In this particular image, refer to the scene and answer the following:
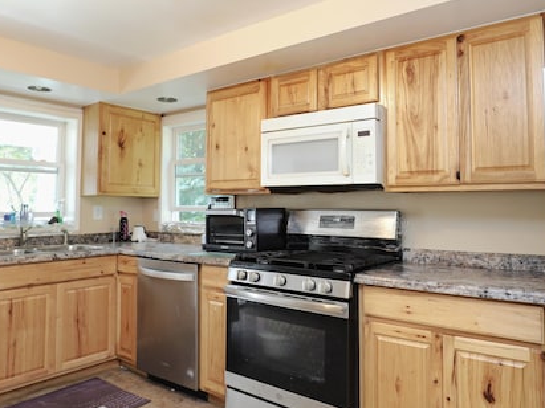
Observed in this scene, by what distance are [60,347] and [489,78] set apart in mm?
3027

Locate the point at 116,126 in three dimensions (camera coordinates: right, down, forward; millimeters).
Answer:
(-1331, -666, 3726)

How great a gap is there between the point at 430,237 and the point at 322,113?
3.03ft

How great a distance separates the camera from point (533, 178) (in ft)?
6.21

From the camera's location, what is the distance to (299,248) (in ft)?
9.65

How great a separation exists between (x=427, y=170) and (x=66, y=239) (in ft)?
9.47

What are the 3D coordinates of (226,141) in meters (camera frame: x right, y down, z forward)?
(-0.33, -0.45, 3.07)

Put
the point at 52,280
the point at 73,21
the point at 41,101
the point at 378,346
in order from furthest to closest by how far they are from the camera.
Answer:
the point at 41,101 → the point at 52,280 → the point at 73,21 → the point at 378,346

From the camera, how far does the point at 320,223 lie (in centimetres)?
283

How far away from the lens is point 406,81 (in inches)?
88.6

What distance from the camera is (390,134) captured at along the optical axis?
2.31m

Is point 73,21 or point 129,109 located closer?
point 73,21

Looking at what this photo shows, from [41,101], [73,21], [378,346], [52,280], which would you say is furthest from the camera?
[41,101]

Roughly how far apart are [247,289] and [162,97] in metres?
1.82

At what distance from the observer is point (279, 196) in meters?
3.19

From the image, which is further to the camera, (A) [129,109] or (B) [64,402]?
(A) [129,109]

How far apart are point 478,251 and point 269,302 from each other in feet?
3.66

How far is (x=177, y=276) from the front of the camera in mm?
2822

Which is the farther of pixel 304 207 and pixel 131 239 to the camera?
pixel 131 239

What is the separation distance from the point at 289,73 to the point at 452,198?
1.24 m

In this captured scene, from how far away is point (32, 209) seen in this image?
11.9 ft

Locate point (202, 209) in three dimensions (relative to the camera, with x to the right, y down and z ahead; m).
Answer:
(-0.60, 0.05, 3.81)

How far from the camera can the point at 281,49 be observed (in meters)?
2.38
